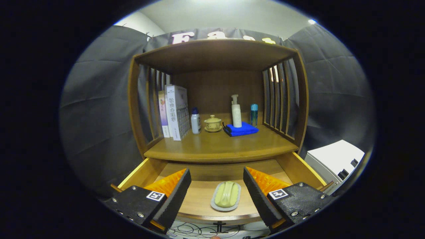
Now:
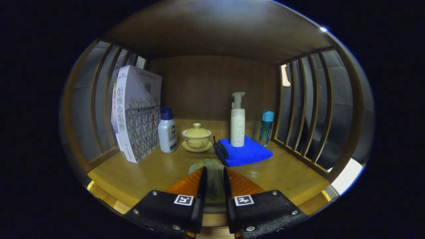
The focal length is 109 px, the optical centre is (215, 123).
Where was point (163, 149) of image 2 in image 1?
[194, 131]
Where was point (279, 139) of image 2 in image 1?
[267, 122]
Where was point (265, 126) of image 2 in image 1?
[253, 114]
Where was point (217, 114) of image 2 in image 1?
[223, 109]
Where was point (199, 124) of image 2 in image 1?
[213, 115]
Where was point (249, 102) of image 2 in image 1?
[244, 99]
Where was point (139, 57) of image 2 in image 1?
[166, 74]
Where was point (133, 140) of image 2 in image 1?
[179, 126]
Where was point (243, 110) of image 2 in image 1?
[238, 105]
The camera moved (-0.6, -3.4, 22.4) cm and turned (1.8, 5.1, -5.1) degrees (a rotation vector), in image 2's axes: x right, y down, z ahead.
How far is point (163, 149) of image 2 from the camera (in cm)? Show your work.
In image 1: (194, 131)
Lens distortion: too large to triangulate
Depth: about 25.8 cm
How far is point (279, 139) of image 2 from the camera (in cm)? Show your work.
In image 1: (267, 122)
Lens distortion: too large to triangulate
Depth: about 36.0 cm
